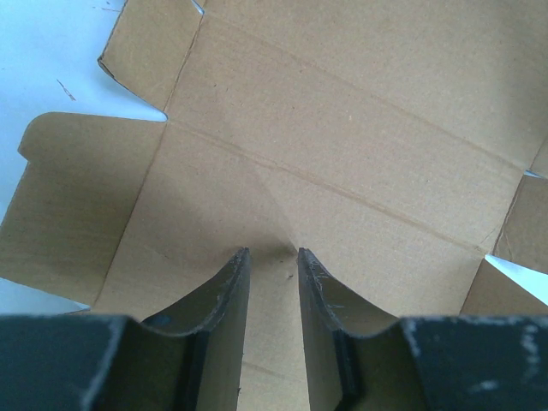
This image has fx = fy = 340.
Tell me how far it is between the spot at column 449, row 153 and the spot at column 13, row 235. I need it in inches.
Roughly 7.5 in.
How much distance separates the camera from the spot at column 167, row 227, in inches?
Roughly 5.5 in.
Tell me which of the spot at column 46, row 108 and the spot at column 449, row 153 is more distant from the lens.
The spot at column 449, row 153.
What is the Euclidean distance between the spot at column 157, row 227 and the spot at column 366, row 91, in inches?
Roughly 4.3 in.
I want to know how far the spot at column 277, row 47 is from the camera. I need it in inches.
Roughly 5.5 in.
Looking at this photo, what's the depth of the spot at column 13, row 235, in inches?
Roughly 5.1 in.
